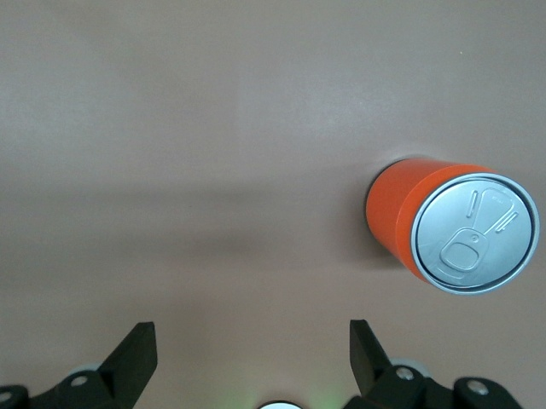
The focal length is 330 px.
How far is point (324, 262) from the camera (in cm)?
65.3
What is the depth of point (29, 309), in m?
0.689
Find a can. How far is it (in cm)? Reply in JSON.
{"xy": [457, 221], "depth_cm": 42.0}
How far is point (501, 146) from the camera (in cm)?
59.9
